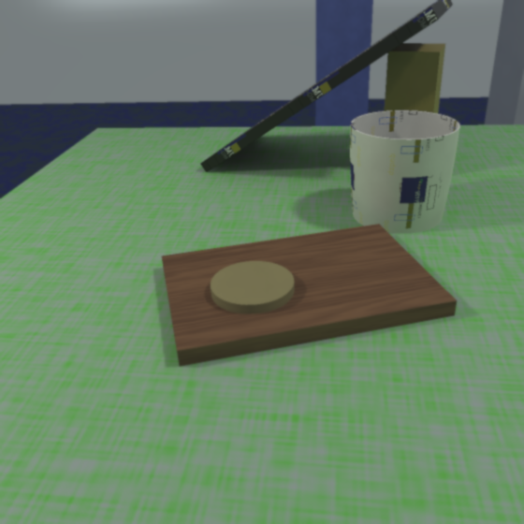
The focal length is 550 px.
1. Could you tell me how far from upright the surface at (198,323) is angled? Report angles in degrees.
90 degrees.
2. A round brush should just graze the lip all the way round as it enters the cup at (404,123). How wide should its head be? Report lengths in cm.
7.4 cm.
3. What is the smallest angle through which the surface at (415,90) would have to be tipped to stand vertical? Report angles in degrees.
0 degrees.
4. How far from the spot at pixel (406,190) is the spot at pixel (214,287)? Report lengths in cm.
15.7 cm.
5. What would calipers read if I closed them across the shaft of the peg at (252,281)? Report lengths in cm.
4.9 cm.
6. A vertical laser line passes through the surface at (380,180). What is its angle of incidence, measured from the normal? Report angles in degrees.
87 degrees.
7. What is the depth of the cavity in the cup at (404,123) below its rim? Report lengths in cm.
6.7 cm.
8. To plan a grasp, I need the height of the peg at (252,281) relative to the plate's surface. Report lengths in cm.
0.6 cm.
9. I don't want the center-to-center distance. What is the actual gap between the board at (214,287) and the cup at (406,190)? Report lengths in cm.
0.8 cm.
